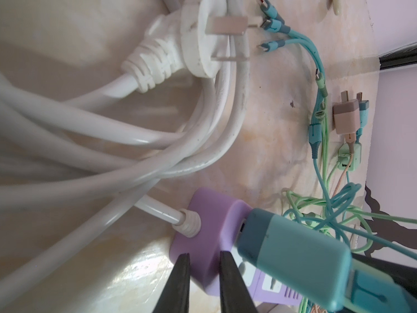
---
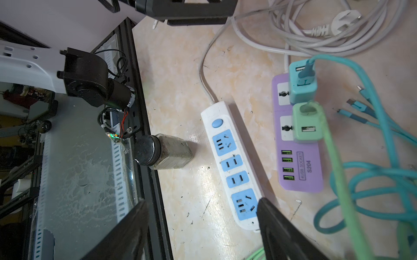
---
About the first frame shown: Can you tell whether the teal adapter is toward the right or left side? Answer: Right.
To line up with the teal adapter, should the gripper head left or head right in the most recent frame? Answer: Right.
